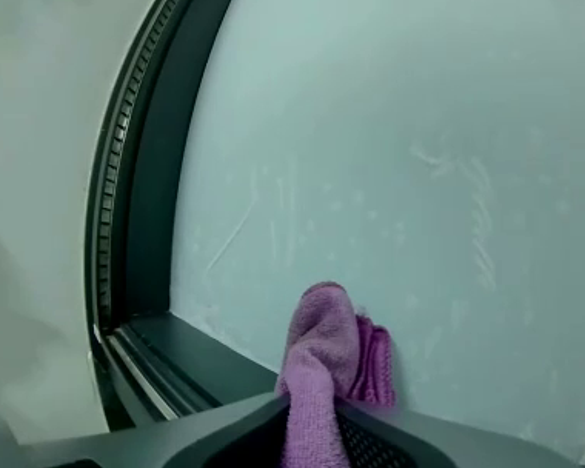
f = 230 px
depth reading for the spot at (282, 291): 6 in
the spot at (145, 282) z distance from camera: 10 in
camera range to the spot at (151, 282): 10 in
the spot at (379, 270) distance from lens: 5 in
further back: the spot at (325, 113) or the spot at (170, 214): the spot at (170, 214)
